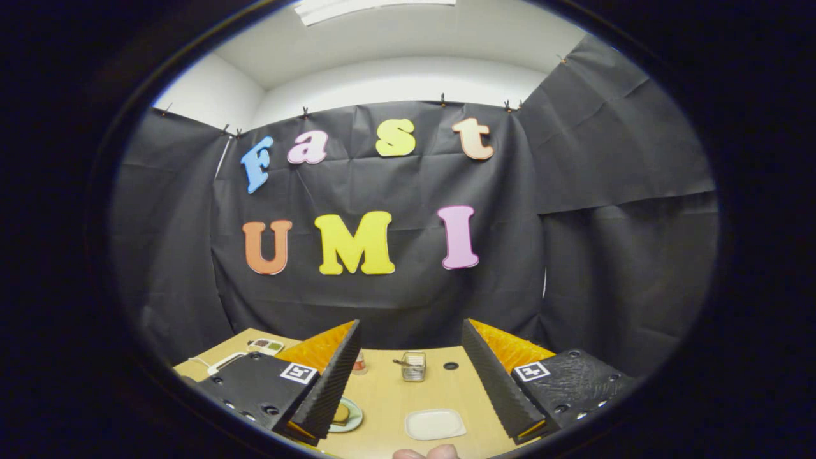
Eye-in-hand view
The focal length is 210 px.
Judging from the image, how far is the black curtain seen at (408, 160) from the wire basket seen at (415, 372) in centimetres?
99.1 cm
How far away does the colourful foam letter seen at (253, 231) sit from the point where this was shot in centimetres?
84.0 cm
